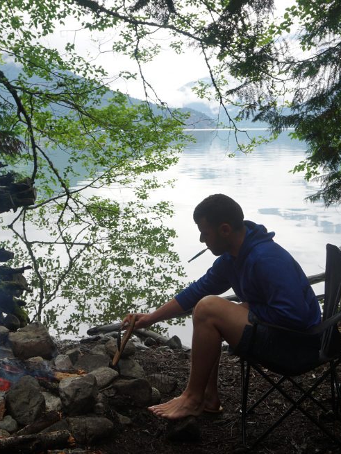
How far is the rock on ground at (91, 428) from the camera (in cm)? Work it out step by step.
Edges: (68, 431), (115, 429)
True size ≈ 25.6 cm
Size in pixels = √((115 - 68)² + (431 - 429)²) = 47 px
Focal length ≈ 430 px
Depth = focal length · true size / size in pixels = 430 · 25.6 / 47 = 234.2 cm
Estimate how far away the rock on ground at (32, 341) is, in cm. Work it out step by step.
Edges: (8, 343), (55, 343)
True size ≈ 35.1 cm
Size in pixels = 55 - 8 = 47 px
Depth = focal length · true size / size in pixels = 430 · 35.1 / 47 = 321.1 cm
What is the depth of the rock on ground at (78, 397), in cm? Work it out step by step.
Edges: (78, 375), (78, 415)
True size ≈ 23.6 cm
Size in pixels = 415 - 375 = 40 px
Depth = focal length · true size / size in pixels = 430 · 23.6 / 40 = 253.7 cm
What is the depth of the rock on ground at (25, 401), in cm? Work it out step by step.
Edges: (25, 376), (25, 425)
True size ≈ 28.4 cm
Size in pixels = 425 - 376 = 49 px
Depth = focal length · true size / size in pixels = 430 · 28.4 / 49 = 249.2 cm
